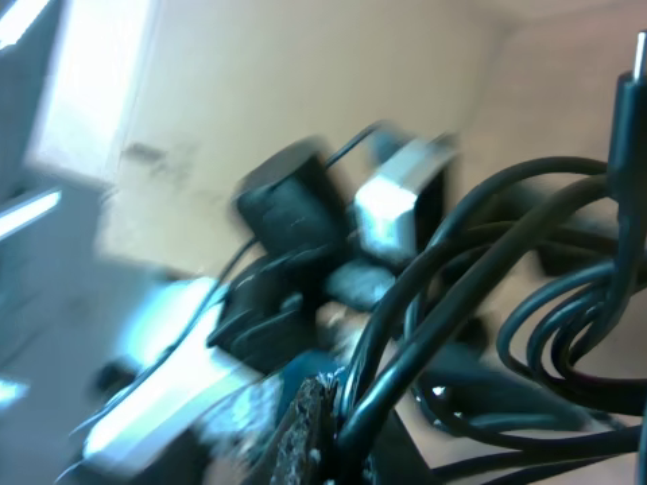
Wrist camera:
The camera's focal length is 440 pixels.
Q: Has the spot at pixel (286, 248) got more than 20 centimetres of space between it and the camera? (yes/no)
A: yes
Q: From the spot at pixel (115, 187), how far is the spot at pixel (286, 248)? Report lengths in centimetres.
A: around 79.1 centimetres
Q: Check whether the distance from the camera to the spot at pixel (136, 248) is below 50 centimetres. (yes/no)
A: no
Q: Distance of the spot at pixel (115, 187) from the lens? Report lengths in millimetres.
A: around 948 millimetres
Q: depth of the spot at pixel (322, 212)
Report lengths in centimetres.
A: around 26.1 centimetres
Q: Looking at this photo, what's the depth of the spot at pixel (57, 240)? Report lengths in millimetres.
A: around 3467 millimetres
